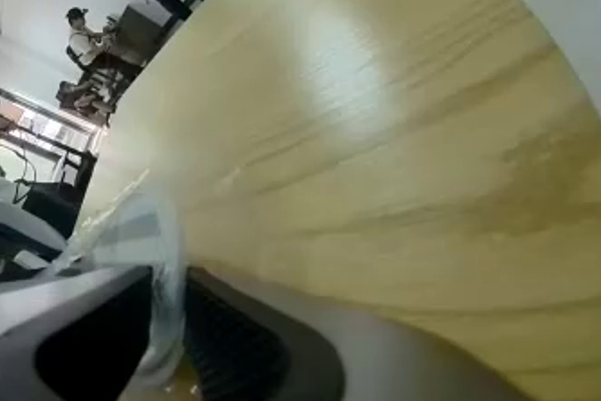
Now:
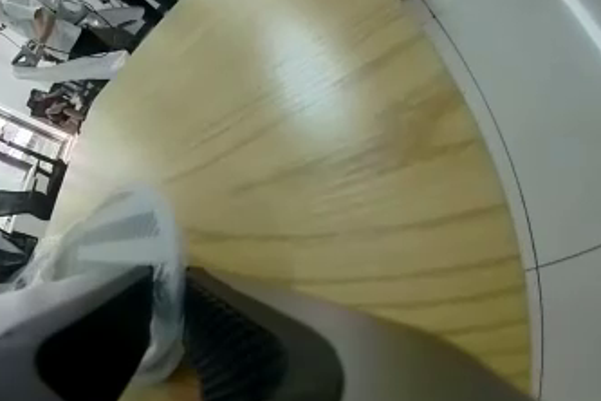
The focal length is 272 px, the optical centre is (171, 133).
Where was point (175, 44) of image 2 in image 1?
[206, 39]
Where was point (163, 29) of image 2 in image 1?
[193, 23]
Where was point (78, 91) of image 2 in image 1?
[106, 83]
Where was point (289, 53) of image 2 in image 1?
[373, 54]
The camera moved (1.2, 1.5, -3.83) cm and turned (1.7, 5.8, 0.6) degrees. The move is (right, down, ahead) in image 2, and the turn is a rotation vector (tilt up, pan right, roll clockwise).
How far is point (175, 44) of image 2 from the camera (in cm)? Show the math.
Match in image 1: (206, 39)
Lens distortion: small
With the camera's turn undone = (206, 39) rotated by (-1.7, -5.8, -0.6) degrees = (177, 48)
Shift in y = 48 - 44 = 4 px, too small to triangulate
Depth by eye: about 35.7 cm
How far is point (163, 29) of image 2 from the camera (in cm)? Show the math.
Match in image 1: (193, 23)
Lens distortion: small
With the camera's turn undone = (193, 23) rotated by (-1.7, -5.8, -0.6) degrees = (164, 33)
Shift in y = 33 - 29 = 4 px, too small to triangulate
Depth by eye: about 43.8 cm
